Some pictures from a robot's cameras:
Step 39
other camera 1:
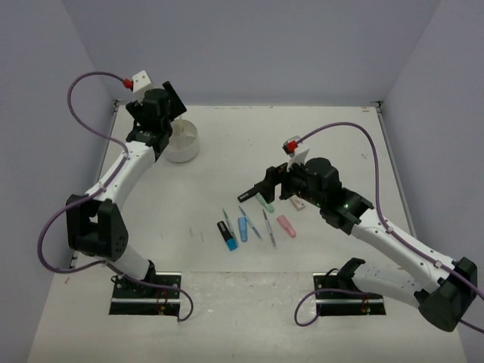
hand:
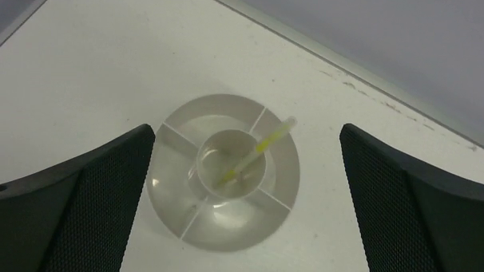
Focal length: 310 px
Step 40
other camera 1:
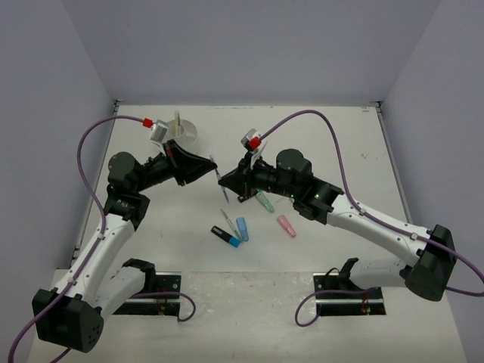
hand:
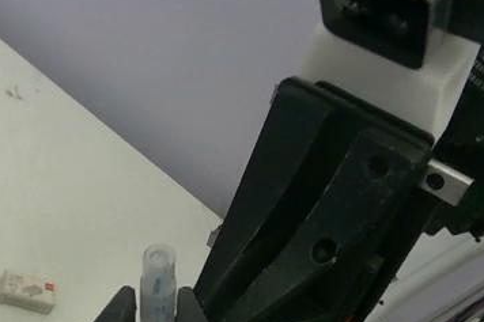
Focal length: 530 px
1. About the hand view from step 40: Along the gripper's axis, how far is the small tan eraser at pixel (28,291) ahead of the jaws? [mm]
228 mm.
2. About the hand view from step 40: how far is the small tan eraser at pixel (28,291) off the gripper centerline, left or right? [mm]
Left 139 mm.
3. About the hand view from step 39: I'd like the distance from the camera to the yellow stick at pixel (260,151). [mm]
275 mm.
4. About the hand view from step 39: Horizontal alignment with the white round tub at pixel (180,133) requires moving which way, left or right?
Left.
